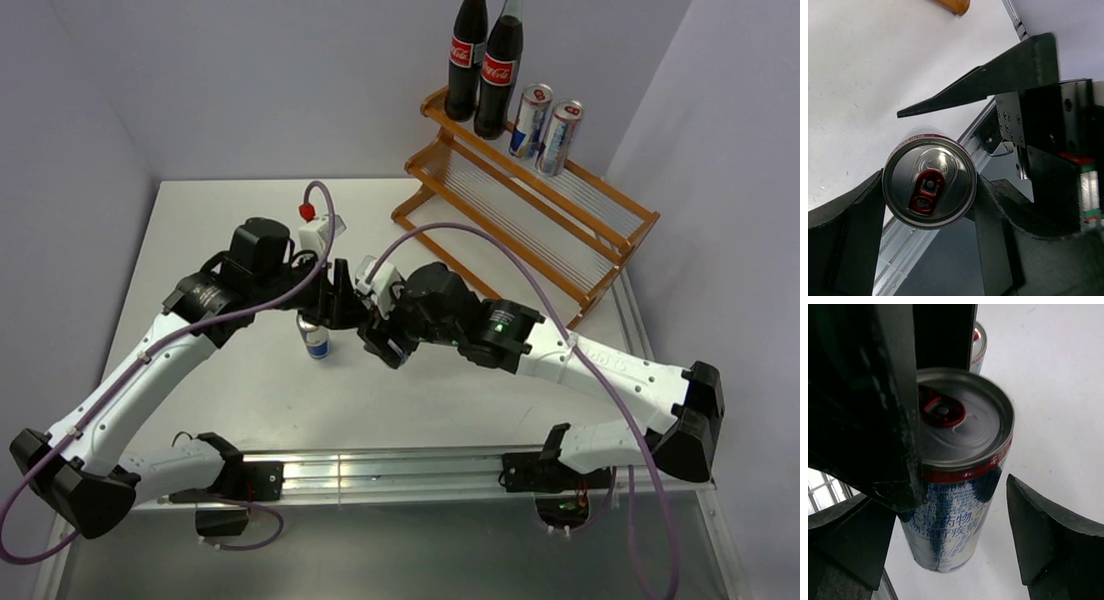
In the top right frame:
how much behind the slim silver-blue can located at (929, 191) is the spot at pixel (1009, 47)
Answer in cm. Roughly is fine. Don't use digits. forty-nine centimetres
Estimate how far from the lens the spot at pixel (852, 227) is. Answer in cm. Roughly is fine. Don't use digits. eight centimetres
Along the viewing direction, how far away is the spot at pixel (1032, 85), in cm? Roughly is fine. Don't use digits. ten centimetres
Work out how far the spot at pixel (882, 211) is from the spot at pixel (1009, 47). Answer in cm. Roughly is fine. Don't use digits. sixty centimetres
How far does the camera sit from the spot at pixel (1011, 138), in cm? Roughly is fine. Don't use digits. eighteen centimetres
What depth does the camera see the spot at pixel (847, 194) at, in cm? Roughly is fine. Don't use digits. ten centimetres
